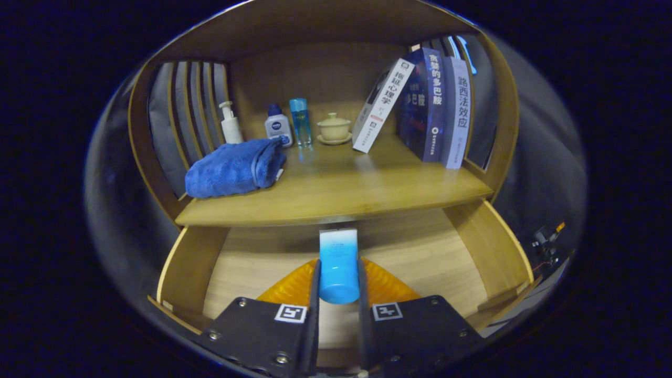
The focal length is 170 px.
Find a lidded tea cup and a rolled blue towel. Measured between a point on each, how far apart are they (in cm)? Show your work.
Lidded tea cup: pixel (334, 127), depth ≈ 36.7 cm
Rolled blue towel: pixel (233, 168), depth ≈ 22.2 cm
Gap in the image plane ≈ 19.8 cm
Depth gap = 36.7 − 22.2 = 14.5 cm
Straight-line distance = √(gap in the image plane² + depth gap²) = √(19.8² + 14.5²) = 24.5 cm
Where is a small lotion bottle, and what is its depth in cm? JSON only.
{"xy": [277, 126], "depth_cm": 38.0}
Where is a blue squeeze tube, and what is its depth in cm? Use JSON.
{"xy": [338, 265], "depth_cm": 12.9}
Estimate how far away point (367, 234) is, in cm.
30.4
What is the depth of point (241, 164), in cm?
22.6
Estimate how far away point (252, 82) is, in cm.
33.3
